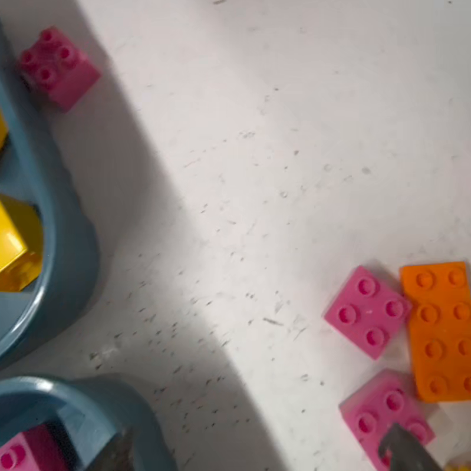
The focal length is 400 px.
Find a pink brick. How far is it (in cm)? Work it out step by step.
Position in the image: (371, 408)
Opposite edges: (358, 440), (419, 401)
Apparent span = √((419 - 358)² + (440 - 401)²) = 72 px
Real span ≈ 3.4 cm
Distance from the camera = focal length × real span / apparent span = 400 × 3.4 / 72 = 18.9 cm
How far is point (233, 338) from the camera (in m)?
0.217
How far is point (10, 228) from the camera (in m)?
0.201
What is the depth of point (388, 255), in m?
0.218
